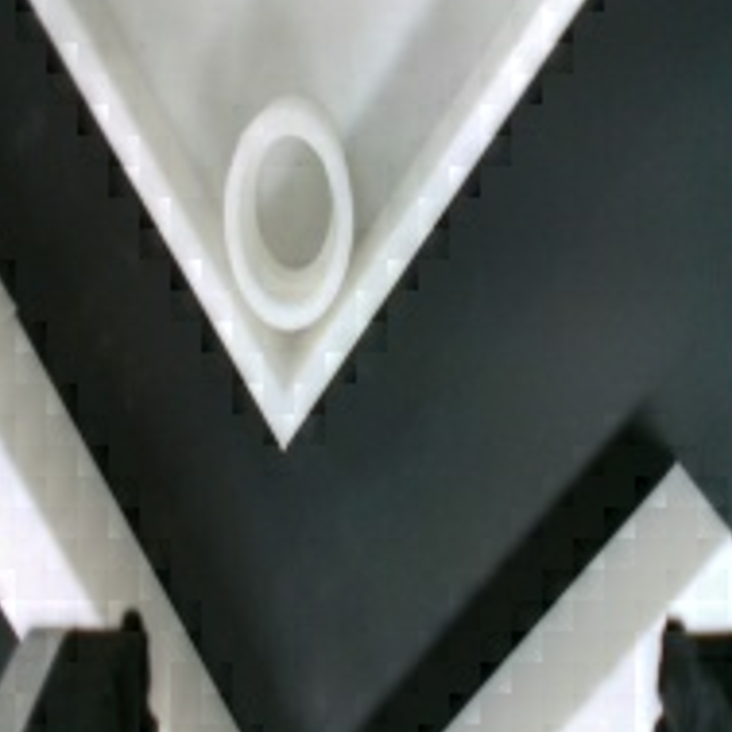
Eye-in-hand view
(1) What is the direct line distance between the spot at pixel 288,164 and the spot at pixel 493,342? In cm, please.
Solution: 7.1 cm
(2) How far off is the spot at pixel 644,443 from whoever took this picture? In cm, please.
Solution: 20.2 cm
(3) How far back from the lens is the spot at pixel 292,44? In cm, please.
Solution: 17.5 cm
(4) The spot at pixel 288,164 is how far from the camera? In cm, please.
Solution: 18.0 cm
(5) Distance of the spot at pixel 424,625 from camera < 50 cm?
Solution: yes
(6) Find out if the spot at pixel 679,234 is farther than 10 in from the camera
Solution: no
